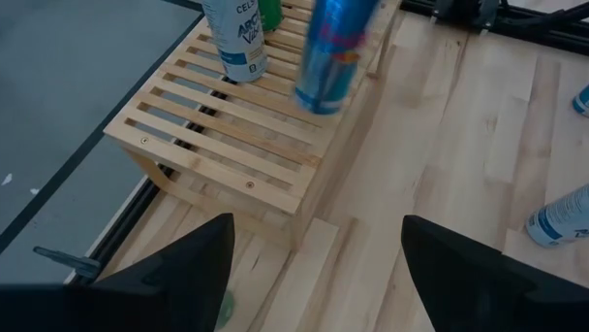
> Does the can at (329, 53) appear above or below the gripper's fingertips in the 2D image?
above
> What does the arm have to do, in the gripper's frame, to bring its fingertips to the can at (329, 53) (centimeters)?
right 1.5 cm, up 6.3 cm, forward 17.3 cm
